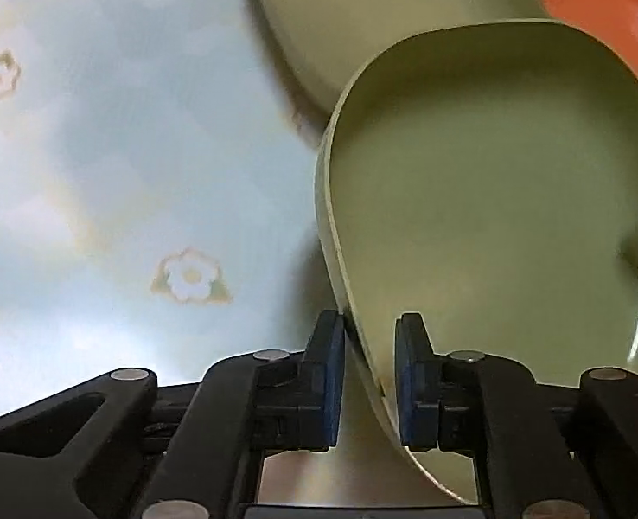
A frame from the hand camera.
From the camera, how far is the spot at pixel (x=63, y=80)? No need to be exact. 9 in
Distance of the spot at pixel (x=160, y=181) from the lens? No need to be exact. 8 in
From the camera, how far is the spot at pixel (x=3, y=97)? No need to be exact. 8 in
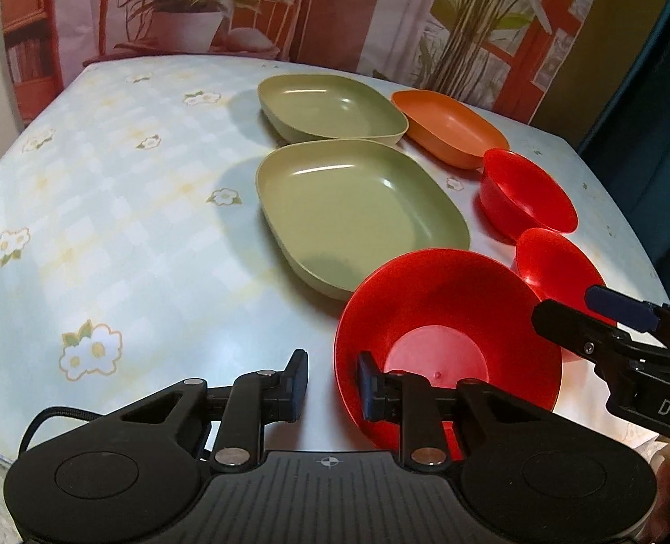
From the camera, how far is the spot at pixel (x=525, y=298)? No need to be exact. 6 in
Distance of the spot at pixel (x=162, y=175) from the lens? No need to be exact. 9 in
From the camera, how far is the spot at pixel (x=257, y=207)? No need to be exact. 9 in
